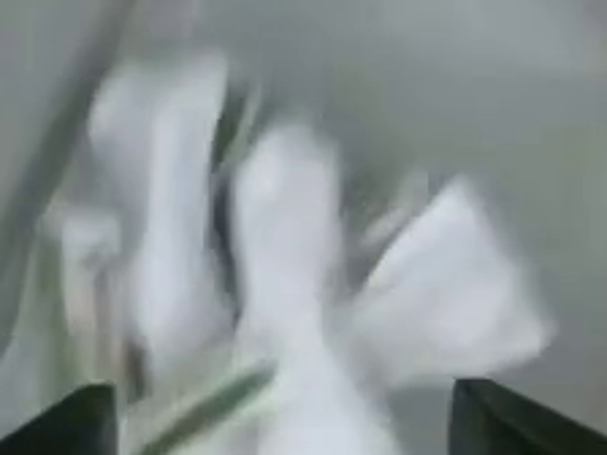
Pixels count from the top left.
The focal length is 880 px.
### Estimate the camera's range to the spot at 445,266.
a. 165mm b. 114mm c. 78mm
a

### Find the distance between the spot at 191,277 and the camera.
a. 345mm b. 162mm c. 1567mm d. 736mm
b

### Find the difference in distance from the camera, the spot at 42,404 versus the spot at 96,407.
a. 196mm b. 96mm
b

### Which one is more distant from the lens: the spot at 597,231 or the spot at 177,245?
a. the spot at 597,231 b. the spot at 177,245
a

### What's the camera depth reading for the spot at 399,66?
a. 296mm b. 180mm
b

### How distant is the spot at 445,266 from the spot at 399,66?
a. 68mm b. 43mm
b

